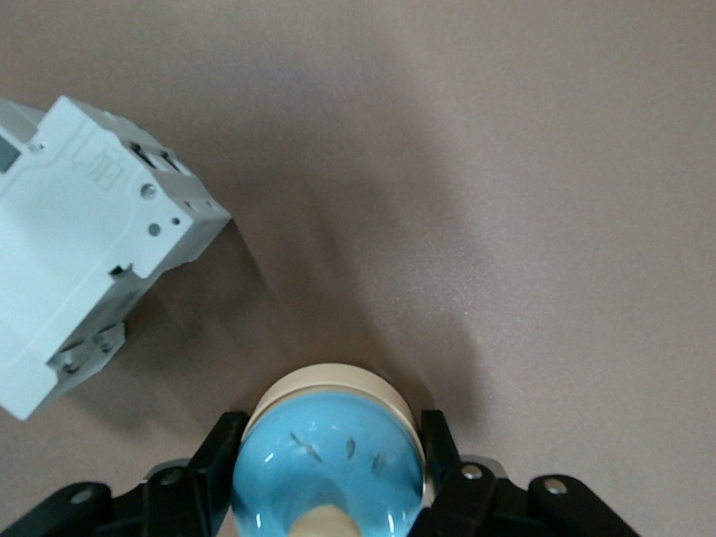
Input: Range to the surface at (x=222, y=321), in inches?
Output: ~6 in
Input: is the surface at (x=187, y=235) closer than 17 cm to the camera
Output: yes
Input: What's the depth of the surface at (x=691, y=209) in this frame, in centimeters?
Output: ~14 cm
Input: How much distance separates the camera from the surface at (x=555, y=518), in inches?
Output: ~4 in
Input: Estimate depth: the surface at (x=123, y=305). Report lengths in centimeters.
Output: ~13 cm
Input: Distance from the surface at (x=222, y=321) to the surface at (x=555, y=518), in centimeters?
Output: ~11 cm
